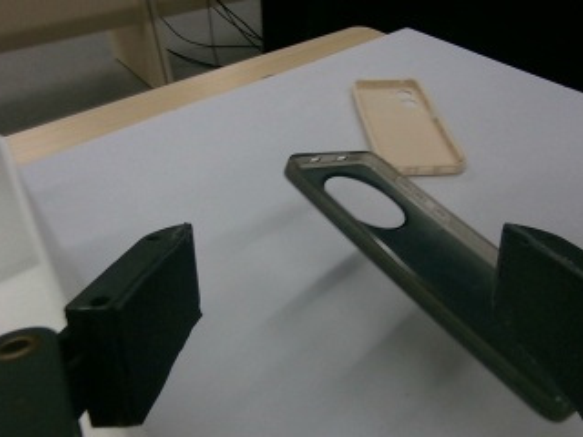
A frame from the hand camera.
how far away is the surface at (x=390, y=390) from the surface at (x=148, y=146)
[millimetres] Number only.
302

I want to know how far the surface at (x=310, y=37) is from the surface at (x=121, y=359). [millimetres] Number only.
1592

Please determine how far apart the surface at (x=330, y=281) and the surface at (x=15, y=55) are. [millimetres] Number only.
2498

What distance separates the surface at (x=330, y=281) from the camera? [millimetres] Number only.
272

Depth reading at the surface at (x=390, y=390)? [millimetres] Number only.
218

